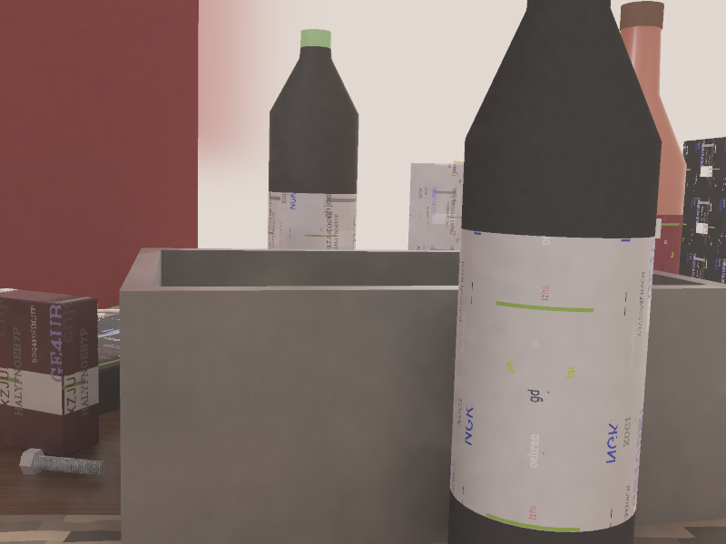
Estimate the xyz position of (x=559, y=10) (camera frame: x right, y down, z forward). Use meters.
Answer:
(0.073, -0.097, 0.291)

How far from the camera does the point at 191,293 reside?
32.8cm

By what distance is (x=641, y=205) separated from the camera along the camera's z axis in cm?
28.6

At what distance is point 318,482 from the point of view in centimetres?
35.0

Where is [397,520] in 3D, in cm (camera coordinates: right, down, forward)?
(1.6, 11.5, 36.1)

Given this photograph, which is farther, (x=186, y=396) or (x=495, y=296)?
(x=186, y=396)

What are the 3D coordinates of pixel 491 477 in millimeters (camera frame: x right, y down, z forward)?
(49, 79, 300)

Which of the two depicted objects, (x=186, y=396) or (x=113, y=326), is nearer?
(x=186, y=396)

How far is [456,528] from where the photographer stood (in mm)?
319

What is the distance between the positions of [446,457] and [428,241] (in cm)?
45.3

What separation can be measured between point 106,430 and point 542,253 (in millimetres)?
348

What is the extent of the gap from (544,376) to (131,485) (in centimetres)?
17.9

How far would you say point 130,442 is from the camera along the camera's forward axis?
0.329m

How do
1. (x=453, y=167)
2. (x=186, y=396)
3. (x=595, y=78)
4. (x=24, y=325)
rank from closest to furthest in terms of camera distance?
(x=595, y=78)
(x=186, y=396)
(x=24, y=325)
(x=453, y=167)

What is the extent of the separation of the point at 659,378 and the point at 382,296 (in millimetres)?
148

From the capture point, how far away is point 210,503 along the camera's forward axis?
1.116ft

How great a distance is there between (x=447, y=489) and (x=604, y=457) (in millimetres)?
95

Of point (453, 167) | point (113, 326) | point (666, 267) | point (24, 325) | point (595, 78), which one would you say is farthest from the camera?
point (453, 167)

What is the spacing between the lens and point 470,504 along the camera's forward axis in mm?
309

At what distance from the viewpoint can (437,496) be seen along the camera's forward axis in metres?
0.364

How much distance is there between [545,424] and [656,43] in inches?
15.00

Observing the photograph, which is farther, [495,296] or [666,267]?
[666,267]

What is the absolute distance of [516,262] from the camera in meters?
0.286
